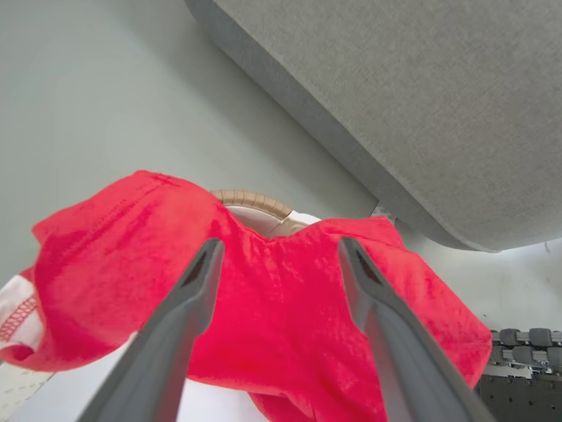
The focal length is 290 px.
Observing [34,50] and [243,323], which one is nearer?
[243,323]

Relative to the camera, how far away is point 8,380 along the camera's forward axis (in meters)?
0.135

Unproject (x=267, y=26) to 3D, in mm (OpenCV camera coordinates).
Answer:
(-13, -184, 289)

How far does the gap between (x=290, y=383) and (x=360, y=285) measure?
0.153 meters

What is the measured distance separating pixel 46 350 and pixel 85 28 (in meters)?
0.435

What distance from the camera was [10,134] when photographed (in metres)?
0.297

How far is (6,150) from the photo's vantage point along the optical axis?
0.289m

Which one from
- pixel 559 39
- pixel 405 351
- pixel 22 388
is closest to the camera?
pixel 405 351

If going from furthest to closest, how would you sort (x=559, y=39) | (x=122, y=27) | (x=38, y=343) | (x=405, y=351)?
(x=122, y=27) → (x=559, y=39) → (x=38, y=343) → (x=405, y=351)

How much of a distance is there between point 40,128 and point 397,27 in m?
0.378

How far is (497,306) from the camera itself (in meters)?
0.488

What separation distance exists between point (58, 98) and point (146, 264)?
1.005 ft

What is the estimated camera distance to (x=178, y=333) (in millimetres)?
69

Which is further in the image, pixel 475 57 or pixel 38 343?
pixel 475 57

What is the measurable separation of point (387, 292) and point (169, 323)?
5.8cm

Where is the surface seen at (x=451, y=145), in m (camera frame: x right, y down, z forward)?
(0.159, -0.061, 0.268)

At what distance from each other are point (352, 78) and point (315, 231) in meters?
0.174

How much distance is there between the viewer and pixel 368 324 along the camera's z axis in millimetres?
78

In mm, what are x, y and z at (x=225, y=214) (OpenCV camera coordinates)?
(-35, 3, 183)

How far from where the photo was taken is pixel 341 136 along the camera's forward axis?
0.334 m

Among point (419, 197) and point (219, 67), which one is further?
point (219, 67)

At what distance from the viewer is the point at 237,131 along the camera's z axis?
421 mm

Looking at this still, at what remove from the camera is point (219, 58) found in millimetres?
452
